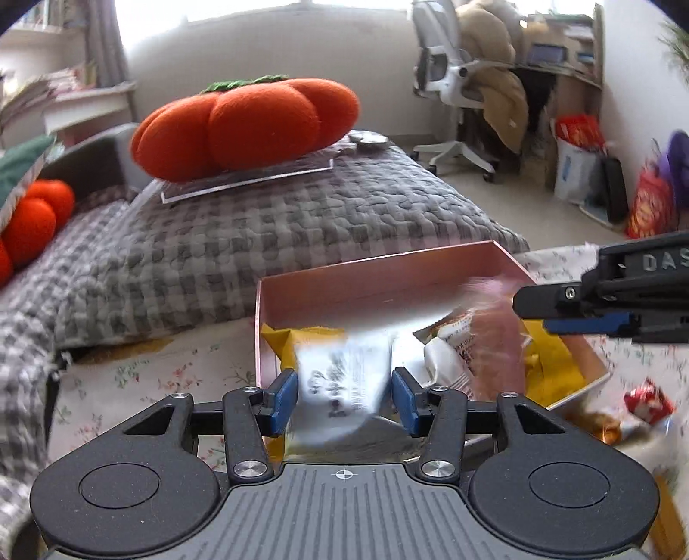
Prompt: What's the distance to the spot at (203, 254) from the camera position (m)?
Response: I'd estimate 0.295 metres.

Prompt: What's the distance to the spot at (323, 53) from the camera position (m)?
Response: I'd estimate 1.604 metres.

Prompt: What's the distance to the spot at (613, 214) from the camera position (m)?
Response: I'd estimate 1.103 metres.

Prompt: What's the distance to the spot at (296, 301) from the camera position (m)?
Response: I'd estimate 0.304 metres.

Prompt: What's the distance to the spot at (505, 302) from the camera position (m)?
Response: I'd estimate 0.197 metres.

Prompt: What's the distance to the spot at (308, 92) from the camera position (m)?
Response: I'd estimate 0.360 metres.

